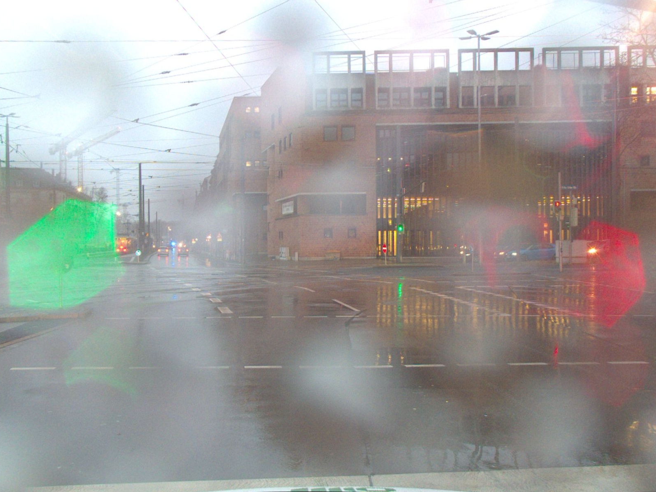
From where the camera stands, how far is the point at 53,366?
804 cm

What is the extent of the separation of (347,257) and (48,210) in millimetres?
56458

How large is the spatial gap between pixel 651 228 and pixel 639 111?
39.4 meters

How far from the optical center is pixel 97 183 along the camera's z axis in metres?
11.2

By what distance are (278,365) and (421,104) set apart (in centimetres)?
6255

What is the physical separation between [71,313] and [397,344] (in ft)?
24.1

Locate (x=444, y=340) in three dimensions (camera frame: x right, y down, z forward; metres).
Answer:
(7.45, 5.76, 42.80)

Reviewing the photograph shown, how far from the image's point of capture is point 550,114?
66.6 m

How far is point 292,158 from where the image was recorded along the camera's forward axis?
7017cm

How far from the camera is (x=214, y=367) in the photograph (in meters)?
8.12

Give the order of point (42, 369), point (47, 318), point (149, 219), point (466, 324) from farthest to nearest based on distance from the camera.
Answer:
point (149, 219) > point (466, 324) > point (47, 318) > point (42, 369)

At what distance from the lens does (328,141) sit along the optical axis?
67.0m

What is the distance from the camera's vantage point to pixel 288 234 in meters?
72.6

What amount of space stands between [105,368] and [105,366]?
0.09m

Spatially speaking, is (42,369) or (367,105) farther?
(367,105)

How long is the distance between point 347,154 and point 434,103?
9.97 m

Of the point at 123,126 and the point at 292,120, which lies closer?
the point at 123,126

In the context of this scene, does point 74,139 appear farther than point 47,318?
No

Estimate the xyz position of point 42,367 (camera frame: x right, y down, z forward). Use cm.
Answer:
(-345, 140, 793)

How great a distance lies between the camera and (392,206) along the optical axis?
66726 mm

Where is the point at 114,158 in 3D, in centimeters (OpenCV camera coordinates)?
(-369, -145, 1132)

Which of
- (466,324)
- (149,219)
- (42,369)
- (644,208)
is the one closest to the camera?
(42,369)

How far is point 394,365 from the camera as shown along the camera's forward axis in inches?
335
